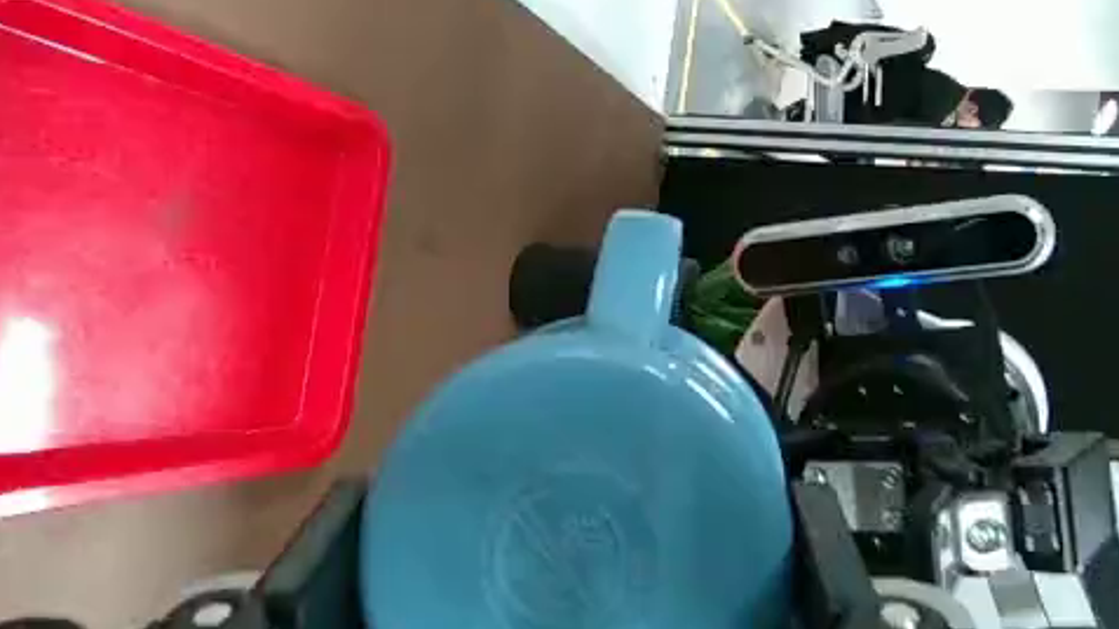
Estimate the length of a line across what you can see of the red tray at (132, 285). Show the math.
Real size ~ 25.7 cm
Opposite edges: (95, 497), (171, 32)
Apparent size = sqrt((171 - 95)**2 + (497 - 32)**2) = 471 px
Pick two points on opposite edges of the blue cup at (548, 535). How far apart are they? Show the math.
Real size ~ 6.4 cm
Opposite edges: (366, 620), (772, 432)
Apparent size = sqrt((772 - 366)**2 + (620 - 432)**2) = 447 px
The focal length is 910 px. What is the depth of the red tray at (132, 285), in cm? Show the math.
Distance from the camera = focal length * real size / apparent size = 910 * 25.7 / 471 = 49.7 cm
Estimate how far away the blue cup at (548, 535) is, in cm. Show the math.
Distance from the camera = focal length * real size / apparent size = 910 * 6.4 / 447 = 13.0 cm
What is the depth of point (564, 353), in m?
0.129
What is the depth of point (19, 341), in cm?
47.2
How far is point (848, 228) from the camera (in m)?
0.262
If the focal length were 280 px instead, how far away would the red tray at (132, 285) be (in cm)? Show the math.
Distance from the camera = focal length * real size / apparent size = 280 * 25.7 / 471 = 15.3 cm
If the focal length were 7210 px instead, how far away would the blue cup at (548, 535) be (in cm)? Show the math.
Distance from the camera = focal length * real size / apparent size = 7210 * 6.4 / 447 = 103.2 cm
